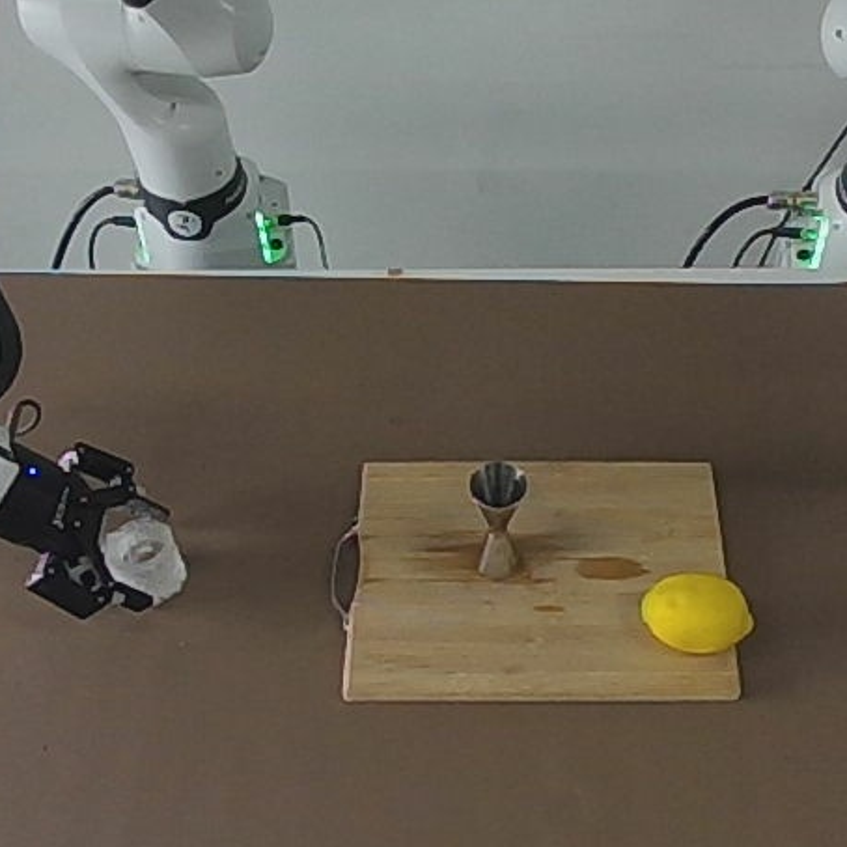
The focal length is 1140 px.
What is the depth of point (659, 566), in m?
1.015
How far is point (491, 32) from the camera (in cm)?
169.7
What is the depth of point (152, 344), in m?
1.191
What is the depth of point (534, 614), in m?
0.986
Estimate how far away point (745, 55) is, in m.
1.742
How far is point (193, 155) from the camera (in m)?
1.231
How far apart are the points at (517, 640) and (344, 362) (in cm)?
37.8
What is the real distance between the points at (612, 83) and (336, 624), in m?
1.119
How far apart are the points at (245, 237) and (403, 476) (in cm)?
44.6
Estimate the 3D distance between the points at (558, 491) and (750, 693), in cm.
25.4
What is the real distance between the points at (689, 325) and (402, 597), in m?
0.450
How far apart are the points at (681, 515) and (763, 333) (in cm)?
27.3
